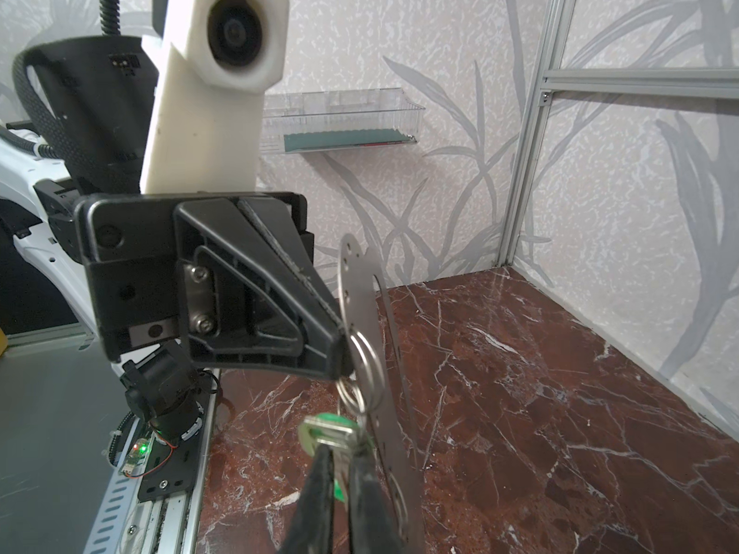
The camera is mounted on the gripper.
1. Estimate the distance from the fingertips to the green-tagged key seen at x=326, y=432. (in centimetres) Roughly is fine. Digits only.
1
